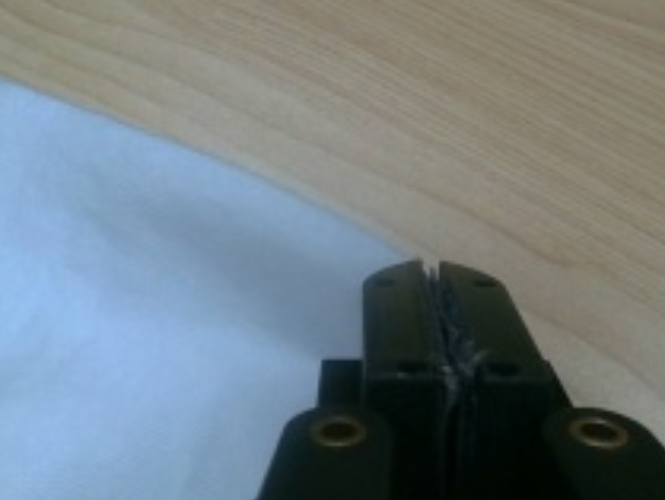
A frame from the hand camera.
Please compute the straight-line distance between point [1, 447] and point [501, 90]. Measure in centimetres. -> 15.5
Depth reading at point [157, 364] in centimetres? -> 15.9
In three-dimensional space, how far apart are point [71, 390] and point [606, 224] in centimetres? -> 13.6
Let me know the depth of point [1, 447]. Measure in centimetres. -> 15.0
In terms of distance from the camera, by what margin does point [71, 390] exceed point [542, 466] in centimetres? -> 8.5
